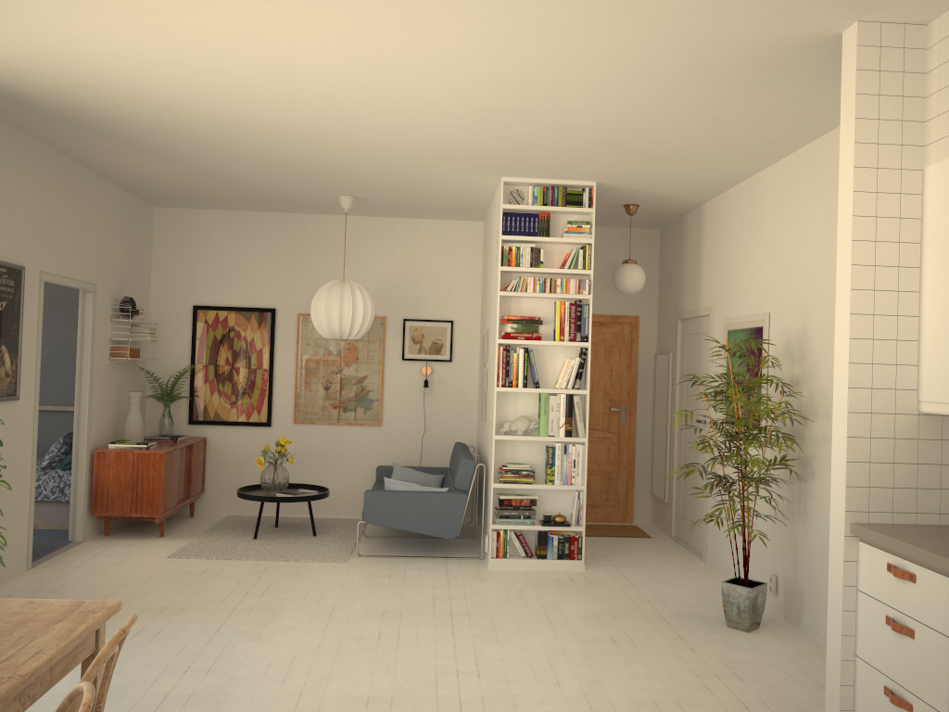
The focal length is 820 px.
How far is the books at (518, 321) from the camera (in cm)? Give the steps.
Endpoints: (500, 320), (542, 321)
Real size ≈ 31.9 cm
Size in pixels = √((542 - 500)² + (321 - 320)²) = 42 px
Depth = focal length × real size / size in pixels = 820 × 31.9 / 42 = 622.8 cm
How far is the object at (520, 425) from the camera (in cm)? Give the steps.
Endpoints: (497, 424), (538, 425)
Real size ≈ 31.1 cm
Size in pixels = √((538 - 497)² + (425 - 424)²) = 41 px
Depth = focal length × real size / size in pixels = 820 × 31.1 / 41 = 622.0 cm
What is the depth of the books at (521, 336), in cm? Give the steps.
Endpoints: (501, 335), (542, 336)
Real size ≈ 30.5 cm
Size in pixels = √((542 - 501)² + (336 - 335)²) = 41 px
Depth = focal length × real size / size in pixels = 820 × 30.5 / 41 = 610.0 cm
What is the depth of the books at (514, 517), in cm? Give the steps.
Endpoints: (497, 518), (534, 518)
Real size ≈ 27.3 cm
Size in pixels = 534 - 497 = 37 px
Depth = focal length × real size / size in pixels = 820 × 27.3 / 37 = 605.0 cm
